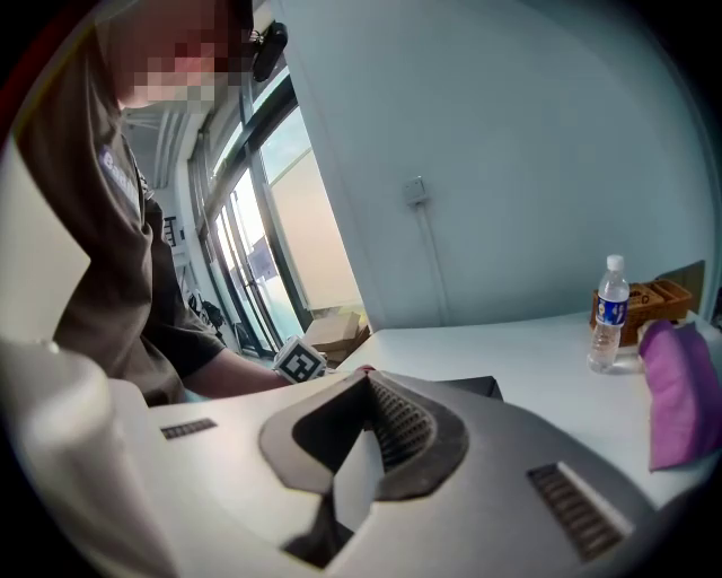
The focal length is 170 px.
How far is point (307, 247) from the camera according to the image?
4.268ft

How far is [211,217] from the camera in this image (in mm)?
1891

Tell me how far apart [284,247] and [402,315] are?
119.4 centimetres

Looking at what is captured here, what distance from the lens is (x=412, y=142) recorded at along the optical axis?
507 millimetres

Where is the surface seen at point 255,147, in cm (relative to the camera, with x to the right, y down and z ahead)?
(-102.8, -133.3, 118.3)

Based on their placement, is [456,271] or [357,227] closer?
[456,271]

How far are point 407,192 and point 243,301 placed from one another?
8.348ft

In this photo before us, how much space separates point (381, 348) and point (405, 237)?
43.4 centimetres

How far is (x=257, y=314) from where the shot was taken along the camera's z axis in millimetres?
2022

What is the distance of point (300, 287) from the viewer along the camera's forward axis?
4.887 ft

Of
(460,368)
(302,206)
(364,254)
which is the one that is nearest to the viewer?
(460,368)

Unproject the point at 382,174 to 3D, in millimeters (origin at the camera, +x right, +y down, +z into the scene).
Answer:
(75, -446, 598)

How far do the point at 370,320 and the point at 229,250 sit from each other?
7.008 feet

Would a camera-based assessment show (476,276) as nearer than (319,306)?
Yes

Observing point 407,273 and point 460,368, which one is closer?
point 460,368

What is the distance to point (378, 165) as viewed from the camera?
59.2 cm

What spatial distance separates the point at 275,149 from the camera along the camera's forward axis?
1140 mm

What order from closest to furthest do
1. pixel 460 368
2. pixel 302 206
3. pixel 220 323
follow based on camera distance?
pixel 460 368
pixel 302 206
pixel 220 323

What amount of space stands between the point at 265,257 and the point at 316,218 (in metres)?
0.80

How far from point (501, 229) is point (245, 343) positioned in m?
3.68

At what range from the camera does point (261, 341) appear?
2369 mm

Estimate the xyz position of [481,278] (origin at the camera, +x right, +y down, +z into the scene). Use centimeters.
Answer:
(43.2, -3.5, 55.7)

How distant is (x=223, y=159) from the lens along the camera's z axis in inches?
51.58
